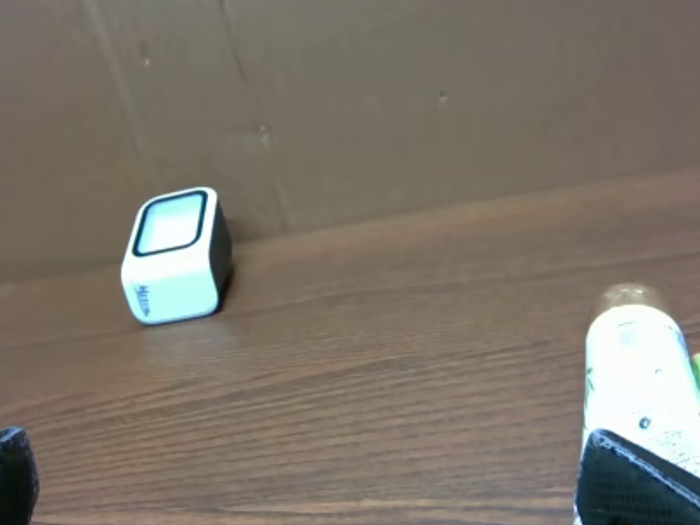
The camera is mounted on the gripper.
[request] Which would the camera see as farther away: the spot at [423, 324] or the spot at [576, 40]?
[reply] Ranking the spot at [423, 324] and the spot at [576, 40] by depth, the farther comes out as the spot at [576, 40].
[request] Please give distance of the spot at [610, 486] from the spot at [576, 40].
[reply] A straight line from the spot at [610, 486] to the spot at [576, 40] would be 532 mm long.
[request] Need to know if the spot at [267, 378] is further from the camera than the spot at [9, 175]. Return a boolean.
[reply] false
